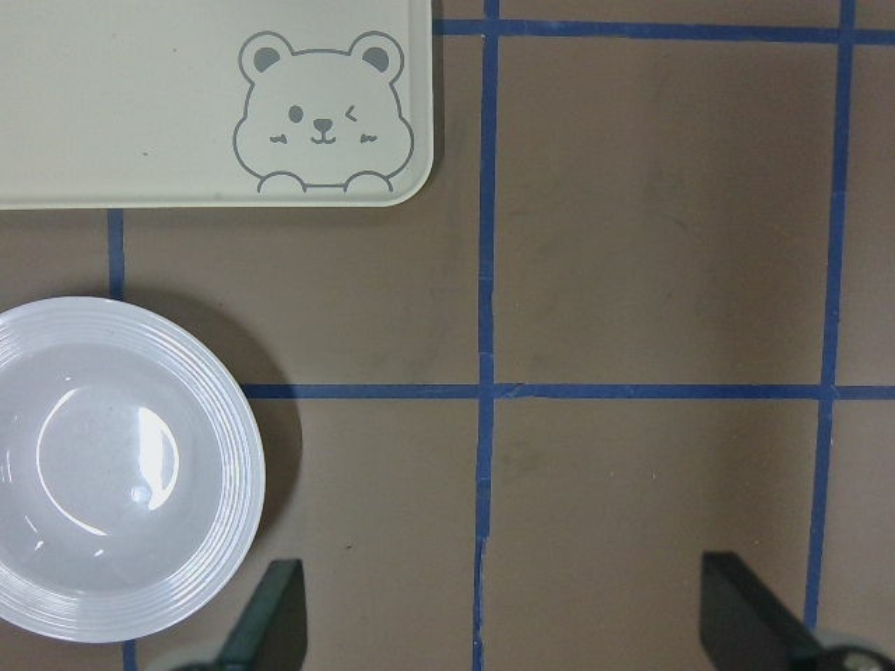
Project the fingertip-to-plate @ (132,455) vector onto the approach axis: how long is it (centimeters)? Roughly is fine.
27 cm or so.

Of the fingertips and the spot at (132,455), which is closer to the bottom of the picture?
The fingertips are closer to the bottom edge than the spot at (132,455).

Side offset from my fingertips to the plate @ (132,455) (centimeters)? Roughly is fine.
Estimate: 22 cm left.

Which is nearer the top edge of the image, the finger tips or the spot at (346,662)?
The finger tips are nearer the top of the image than the spot at (346,662).

